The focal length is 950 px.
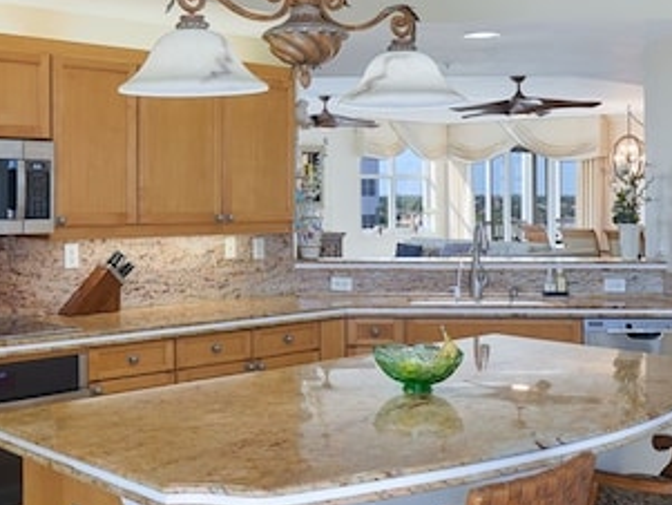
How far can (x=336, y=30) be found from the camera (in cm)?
249

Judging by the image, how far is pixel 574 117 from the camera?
13848 mm

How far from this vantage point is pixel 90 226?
4322mm

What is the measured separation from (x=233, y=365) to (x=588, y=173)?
35.5 ft

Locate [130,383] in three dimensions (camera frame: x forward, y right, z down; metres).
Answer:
(4.04, -0.88, 0.55)

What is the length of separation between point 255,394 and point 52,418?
58 cm

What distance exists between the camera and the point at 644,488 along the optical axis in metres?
2.45

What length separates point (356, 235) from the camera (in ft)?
45.9

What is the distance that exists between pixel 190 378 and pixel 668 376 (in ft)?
6.81

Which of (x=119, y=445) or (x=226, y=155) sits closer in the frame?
(x=119, y=445)

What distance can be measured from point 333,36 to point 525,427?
1.10 meters

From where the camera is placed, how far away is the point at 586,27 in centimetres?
517

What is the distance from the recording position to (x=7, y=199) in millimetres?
3954

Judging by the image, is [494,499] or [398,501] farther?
[398,501]

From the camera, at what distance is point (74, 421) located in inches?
90.1

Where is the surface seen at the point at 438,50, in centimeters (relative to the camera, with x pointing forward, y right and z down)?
(583, 63, -124)

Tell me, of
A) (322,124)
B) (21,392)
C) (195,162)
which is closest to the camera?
(21,392)

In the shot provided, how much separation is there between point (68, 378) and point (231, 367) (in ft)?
2.79

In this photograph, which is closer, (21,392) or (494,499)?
(494,499)

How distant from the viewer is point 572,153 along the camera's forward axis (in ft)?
45.6

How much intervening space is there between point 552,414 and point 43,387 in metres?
2.12

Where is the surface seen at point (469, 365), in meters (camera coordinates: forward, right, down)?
(3.13, 0.43, 0.36)

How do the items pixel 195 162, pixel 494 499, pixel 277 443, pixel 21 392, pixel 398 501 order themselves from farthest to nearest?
pixel 195 162
pixel 21 392
pixel 398 501
pixel 277 443
pixel 494 499
